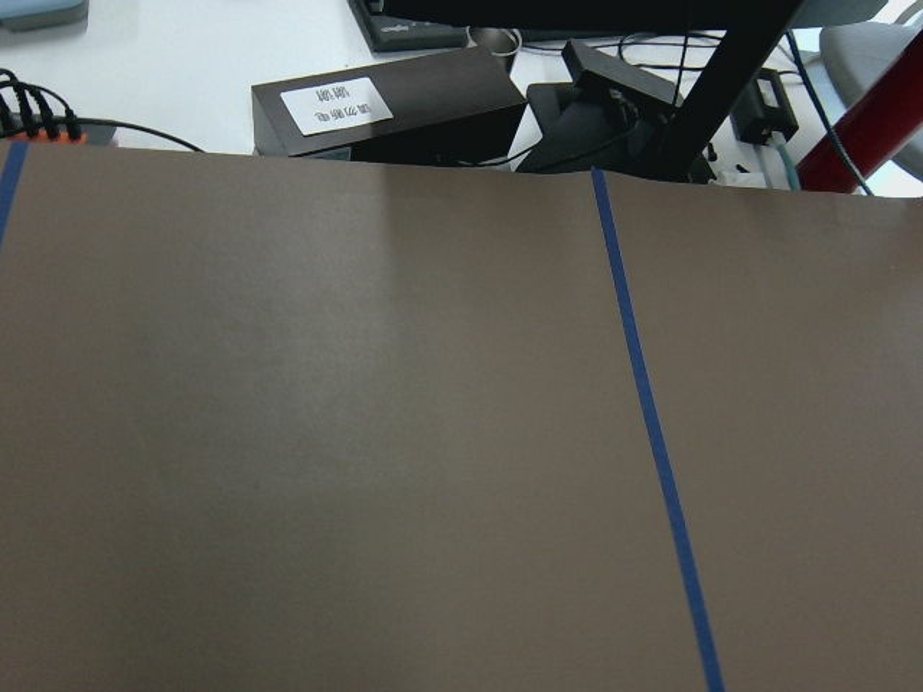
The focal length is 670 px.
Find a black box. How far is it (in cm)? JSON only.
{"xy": [456, 107], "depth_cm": 57.6}
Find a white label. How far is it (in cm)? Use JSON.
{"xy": [332, 107], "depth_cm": 54.4}
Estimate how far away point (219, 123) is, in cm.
60.0
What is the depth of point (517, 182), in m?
0.505
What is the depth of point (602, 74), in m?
0.654
